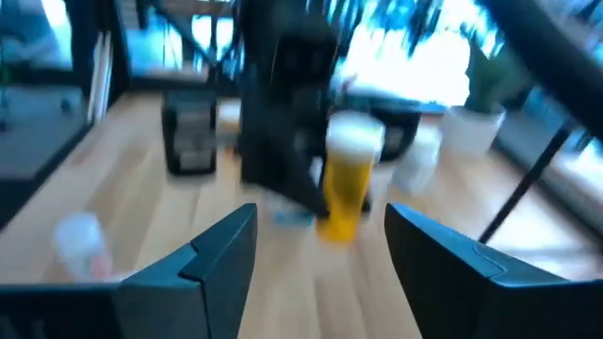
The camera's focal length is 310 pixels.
For the fingertips to be even with the orange bottle, the arm must advance 3 cm.
The left/right gap between the gripper fingers and the orange bottle measures 1 cm right.
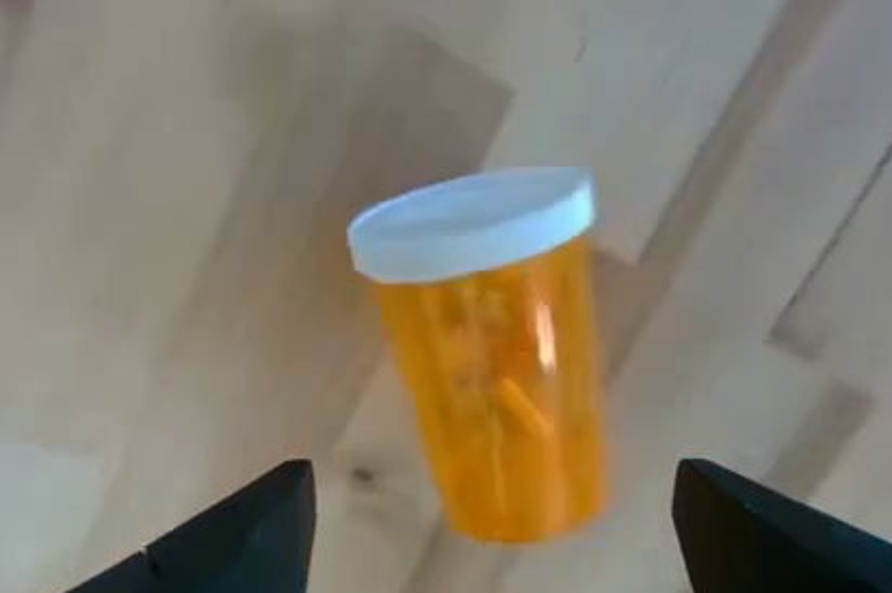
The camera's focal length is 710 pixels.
For the fingertips to be even with the fallen orange bottle located at (490, 364), the arm must advance 3 cm.
